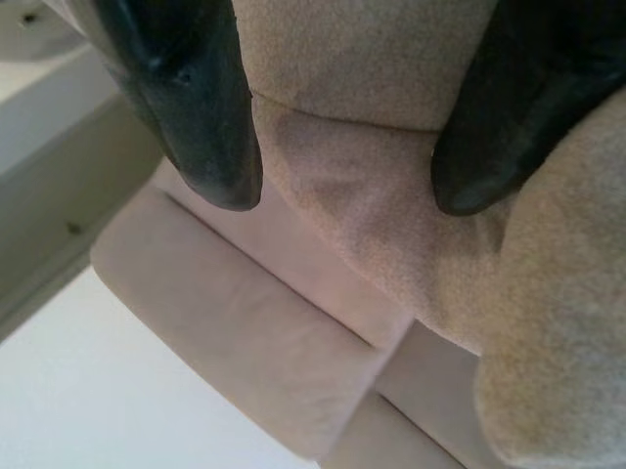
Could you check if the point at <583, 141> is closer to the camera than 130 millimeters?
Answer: Yes.
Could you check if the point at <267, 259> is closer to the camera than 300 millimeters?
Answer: No.
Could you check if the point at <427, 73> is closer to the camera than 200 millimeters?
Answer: Yes.
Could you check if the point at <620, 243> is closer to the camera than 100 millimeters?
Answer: Yes.
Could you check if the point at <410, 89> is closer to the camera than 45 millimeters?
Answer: No.
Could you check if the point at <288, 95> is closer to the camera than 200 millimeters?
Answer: Yes.
